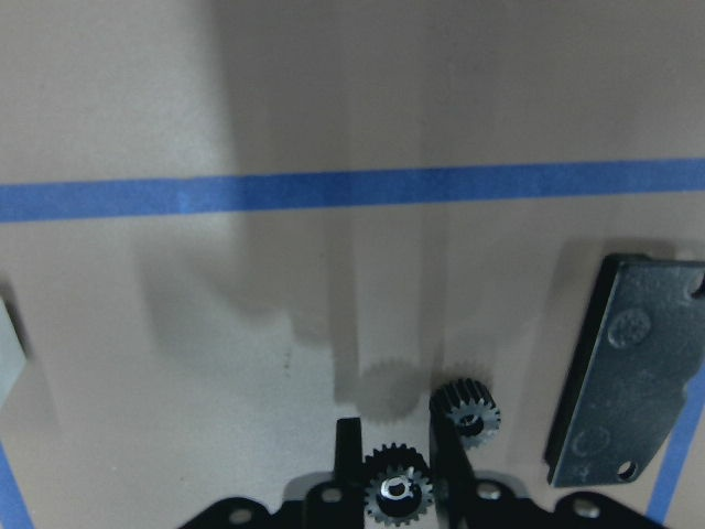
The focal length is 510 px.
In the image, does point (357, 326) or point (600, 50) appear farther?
point (357, 326)

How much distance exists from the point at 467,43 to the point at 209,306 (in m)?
0.100

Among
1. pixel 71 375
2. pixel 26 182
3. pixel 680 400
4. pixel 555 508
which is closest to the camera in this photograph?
pixel 555 508

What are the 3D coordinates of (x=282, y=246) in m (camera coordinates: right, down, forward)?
(-0.021, -0.006, 0.144)

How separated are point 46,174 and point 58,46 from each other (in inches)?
1.23

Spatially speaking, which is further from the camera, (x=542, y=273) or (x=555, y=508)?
(x=542, y=273)

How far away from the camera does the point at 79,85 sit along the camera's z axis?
0.121 m

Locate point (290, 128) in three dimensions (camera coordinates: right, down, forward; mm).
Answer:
(-17, -35, 131)

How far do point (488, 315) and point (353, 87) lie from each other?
8.2 centimetres

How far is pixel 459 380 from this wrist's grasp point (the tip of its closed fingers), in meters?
0.031

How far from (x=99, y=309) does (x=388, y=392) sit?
0.092m

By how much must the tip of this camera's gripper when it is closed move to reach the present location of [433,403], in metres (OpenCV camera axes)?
(0.014, -0.011, 0.011)

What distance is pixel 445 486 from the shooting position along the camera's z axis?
4.95 inches

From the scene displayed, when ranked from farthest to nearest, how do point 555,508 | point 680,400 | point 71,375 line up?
point 680,400
point 71,375
point 555,508

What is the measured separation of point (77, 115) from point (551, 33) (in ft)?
0.392

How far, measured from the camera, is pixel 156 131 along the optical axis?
127 mm

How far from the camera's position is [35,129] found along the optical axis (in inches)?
4.87

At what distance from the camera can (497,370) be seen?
0.564 feet

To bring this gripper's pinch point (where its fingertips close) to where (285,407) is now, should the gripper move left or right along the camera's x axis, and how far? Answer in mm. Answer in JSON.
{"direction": "left", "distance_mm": 35}

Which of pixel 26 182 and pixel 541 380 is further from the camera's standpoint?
pixel 541 380

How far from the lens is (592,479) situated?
18.5 centimetres

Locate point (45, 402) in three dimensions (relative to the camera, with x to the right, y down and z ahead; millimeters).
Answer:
(-95, 42, 156)

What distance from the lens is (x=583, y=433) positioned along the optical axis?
17.5 cm

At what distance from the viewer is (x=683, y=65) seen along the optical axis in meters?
0.137

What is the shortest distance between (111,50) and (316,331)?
0.301 feet

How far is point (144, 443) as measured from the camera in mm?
167

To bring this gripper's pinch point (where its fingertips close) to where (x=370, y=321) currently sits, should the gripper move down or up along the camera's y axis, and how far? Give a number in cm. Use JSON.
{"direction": "up", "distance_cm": 4.1}
